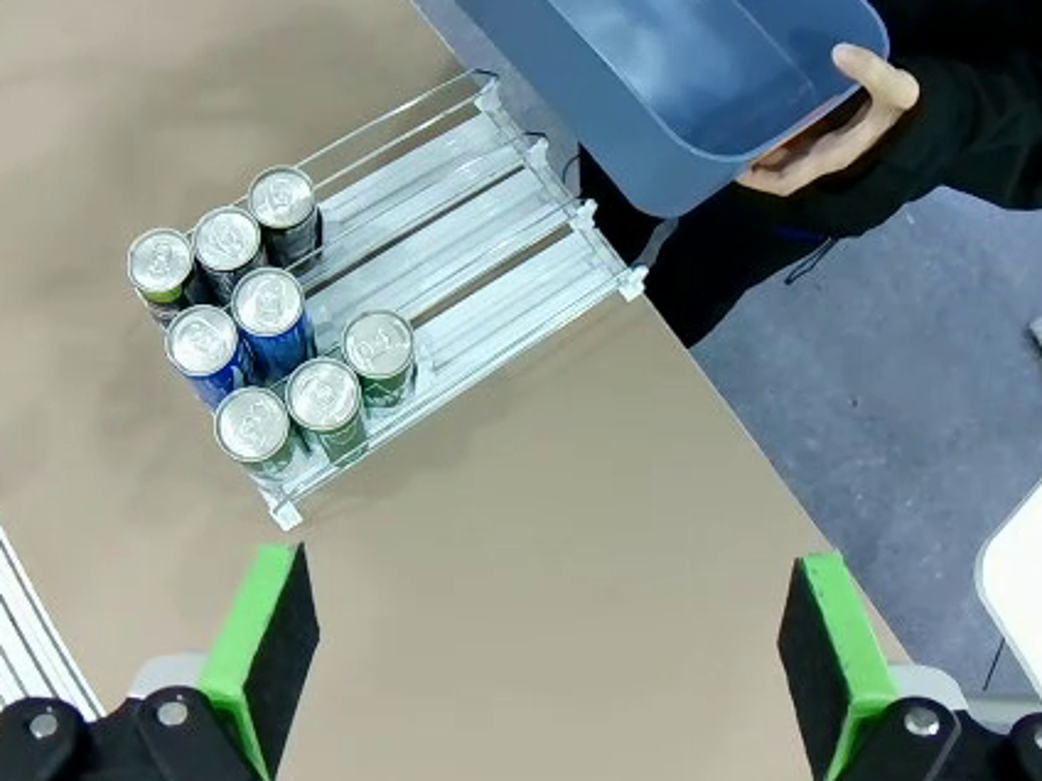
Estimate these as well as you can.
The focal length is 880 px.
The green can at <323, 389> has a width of five centimetres.
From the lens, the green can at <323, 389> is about fifty-nine centimetres away.
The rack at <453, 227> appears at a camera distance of seventy-nine centimetres.
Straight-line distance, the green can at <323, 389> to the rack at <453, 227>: twenty-five centimetres.
